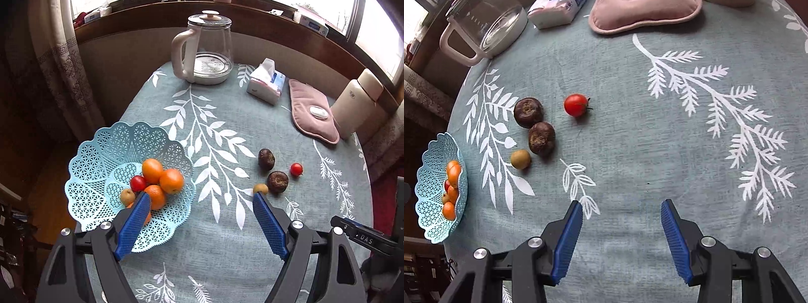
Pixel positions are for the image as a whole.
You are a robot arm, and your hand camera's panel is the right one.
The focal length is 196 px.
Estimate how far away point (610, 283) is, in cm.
16.7
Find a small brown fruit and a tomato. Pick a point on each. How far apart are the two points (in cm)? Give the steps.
Small brown fruit: pixel (520, 159), depth: about 22.1 cm
Tomato: pixel (576, 105), depth: about 21.1 cm
Gap across the image: about 9.7 cm
Depth gap = 22.1 - 21.1 = 1.0 cm
Straight-line distance = sqrt(gap across the image^2 + depth gap^2) = sqrt(9.7^2 + 1.0^2) = 9.8 cm
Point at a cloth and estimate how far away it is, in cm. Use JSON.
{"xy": [655, 151], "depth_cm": 19.0}
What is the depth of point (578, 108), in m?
0.21
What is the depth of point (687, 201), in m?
0.17
